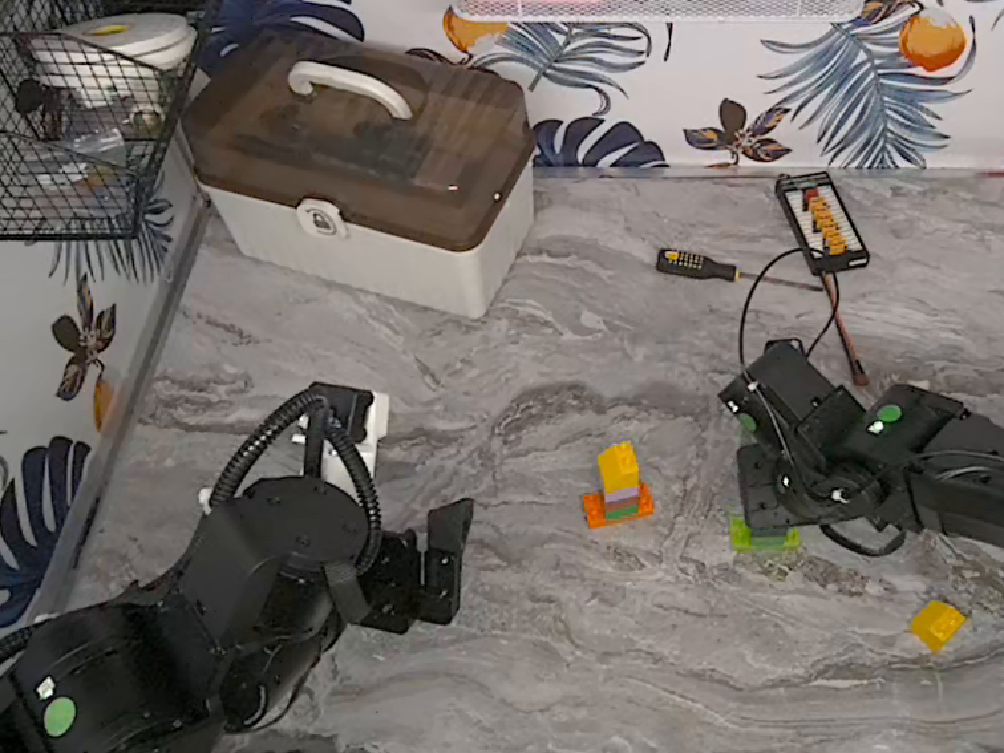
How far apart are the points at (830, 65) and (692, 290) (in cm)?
30.7
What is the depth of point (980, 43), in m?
1.119
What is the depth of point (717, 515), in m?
0.948
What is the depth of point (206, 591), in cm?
46.0
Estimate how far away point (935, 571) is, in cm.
91.4
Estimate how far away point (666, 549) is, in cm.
92.7
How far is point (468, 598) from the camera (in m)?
0.899
